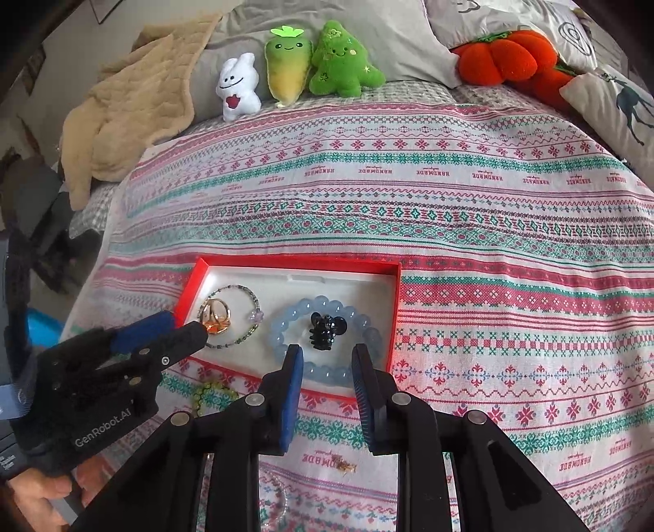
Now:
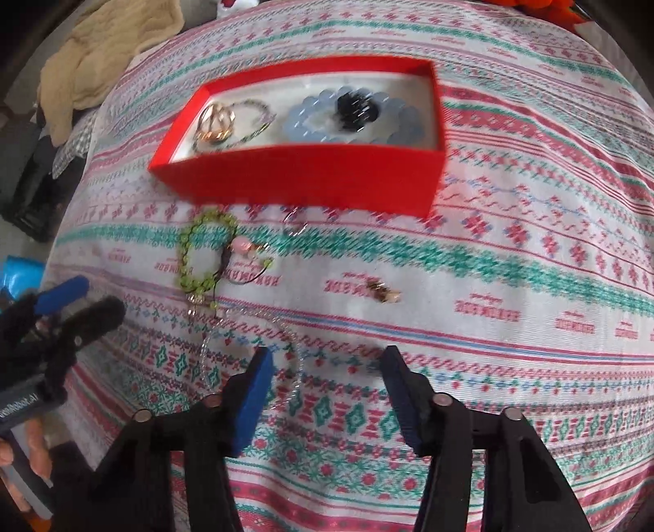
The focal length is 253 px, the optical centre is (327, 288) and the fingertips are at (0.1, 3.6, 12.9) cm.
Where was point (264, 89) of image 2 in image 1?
[255, 273]
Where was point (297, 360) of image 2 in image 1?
[284, 499]
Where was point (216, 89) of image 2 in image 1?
[215, 263]
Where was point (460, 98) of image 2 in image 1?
[434, 269]
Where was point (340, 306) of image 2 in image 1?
[313, 472]
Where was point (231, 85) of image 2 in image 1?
[227, 263]
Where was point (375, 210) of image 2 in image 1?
[342, 401]
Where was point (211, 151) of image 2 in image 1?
[214, 345]
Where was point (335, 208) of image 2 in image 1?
[313, 397]
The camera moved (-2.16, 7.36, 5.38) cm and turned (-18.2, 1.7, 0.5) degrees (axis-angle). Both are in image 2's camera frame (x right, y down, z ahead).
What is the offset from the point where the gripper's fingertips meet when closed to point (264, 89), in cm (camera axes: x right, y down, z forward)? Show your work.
Match in image 1: (255, 273)
Lens distortion: too large to triangulate
Depth by eye ≈ 13.9 cm
Right of the camera ≈ -4.7 cm
Down from the camera ≈ -14.7 cm
Offset = (right, down, depth) − fingertips = (-4.7, -14.7, 13.9) − (0.1, 3.6, 12.9) = (-4.8, -18.3, 1.0) cm
Between the fingers? no
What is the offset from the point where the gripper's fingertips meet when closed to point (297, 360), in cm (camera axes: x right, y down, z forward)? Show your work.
Match in image 1: (284, 499)
Lens distortion: too large to triangulate
Depth by eye ≈ 13.4 cm
Right of the camera ≈ -1.6 cm
Down from the camera ≈ 4.0 cm
Offset = (right, down, depth) − fingertips = (-1.6, 4.0, 13.4) − (0.1, 3.6, 12.9) = (-1.7, 0.4, 0.5) cm
Between the fingers? yes
